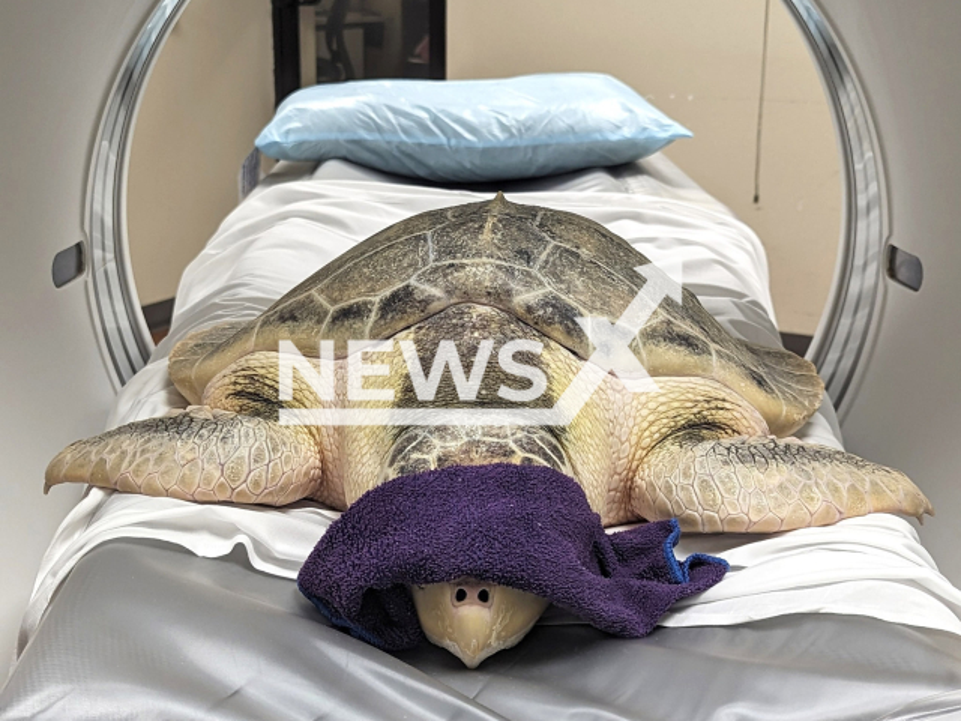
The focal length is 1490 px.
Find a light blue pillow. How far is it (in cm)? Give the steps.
Position in the image: (470, 125)
Edge pixels: (260, 134), (680, 125)
Size in pixels = √((680 − 260)² + (134 − 125)²) = 420 px
Physical size ≈ 55.6 cm
Depth = focal length × physical size / size in pixels = 1490 × 55.6 / 420 = 197.2 cm
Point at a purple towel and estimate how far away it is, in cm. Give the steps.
Position in the image: (493, 549)
Edge pixels: (313, 552), (727, 567)
Size in pixels = √((727 − 313)² + (567 − 552)²) = 414 px
Physical size ≈ 25.9 cm
Depth = focal length × physical size / size in pixels = 1490 × 25.9 / 414 = 93.2 cm
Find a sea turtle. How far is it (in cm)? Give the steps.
Position in the image: (539, 350)
Edge pixels: (71, 446), (930, 506)
Size in pixels = √((930 − 71)² + (506 − 446)²) = 861 px
Physical size ≈ 64.9 cm
Depth = focal length × physical size / size in pixels = 1490 × 64.9 / 861 = 112.3 cm
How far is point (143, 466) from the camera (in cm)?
106.7
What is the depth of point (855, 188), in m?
1.468
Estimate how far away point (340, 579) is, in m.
0.912
